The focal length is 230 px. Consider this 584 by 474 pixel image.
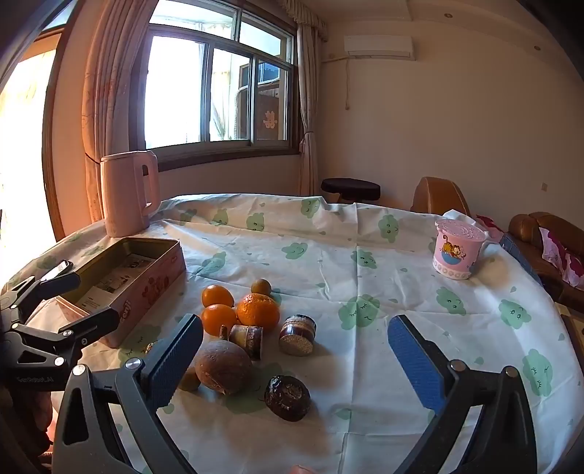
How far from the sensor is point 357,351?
7.97 inches

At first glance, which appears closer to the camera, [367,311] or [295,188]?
[367,311]

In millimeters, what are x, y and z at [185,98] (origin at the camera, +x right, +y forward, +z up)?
(-758, 1158, 1069)

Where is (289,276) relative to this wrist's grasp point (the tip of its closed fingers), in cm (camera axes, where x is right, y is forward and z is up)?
(-0.9, 20.0, -0.1)

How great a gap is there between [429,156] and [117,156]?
2494mm

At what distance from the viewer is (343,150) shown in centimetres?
236.1

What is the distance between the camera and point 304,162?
2.319 meters

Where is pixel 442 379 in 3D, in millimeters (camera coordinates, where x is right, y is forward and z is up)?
(52, 56, -45)

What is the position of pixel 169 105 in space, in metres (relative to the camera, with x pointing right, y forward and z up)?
(-0.825, 1.078, 0.967)

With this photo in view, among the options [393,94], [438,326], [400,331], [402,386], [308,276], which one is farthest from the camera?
[393,94]

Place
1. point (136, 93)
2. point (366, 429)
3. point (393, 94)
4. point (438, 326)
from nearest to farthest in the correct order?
point (366, 429)
point (438, 326)
point (136, 93)
point (393, 94)

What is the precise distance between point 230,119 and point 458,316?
1.953 metres

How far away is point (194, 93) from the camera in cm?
119.9

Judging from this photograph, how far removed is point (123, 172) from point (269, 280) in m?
0.456

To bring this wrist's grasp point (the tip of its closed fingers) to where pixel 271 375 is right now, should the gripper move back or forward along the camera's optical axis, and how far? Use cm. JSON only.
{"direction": "forward", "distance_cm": 5.1}

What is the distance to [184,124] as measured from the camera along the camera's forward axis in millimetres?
1238

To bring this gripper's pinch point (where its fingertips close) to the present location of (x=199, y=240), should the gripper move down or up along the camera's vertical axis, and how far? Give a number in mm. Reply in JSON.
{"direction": "up", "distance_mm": 58}

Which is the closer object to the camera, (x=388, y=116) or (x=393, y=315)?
(x=393, y=315)

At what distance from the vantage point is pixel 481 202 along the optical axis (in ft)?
5.654

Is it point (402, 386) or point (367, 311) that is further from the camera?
point (367, 311)

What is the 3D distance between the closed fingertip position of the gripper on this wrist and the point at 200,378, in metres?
0.096

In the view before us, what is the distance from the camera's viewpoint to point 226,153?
1528 millimetres

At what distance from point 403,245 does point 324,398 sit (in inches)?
13.73

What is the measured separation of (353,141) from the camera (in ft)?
7.428

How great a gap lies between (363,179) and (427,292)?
2341 mm

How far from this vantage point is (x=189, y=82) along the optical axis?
1.117 meters

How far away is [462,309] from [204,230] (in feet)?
1.671
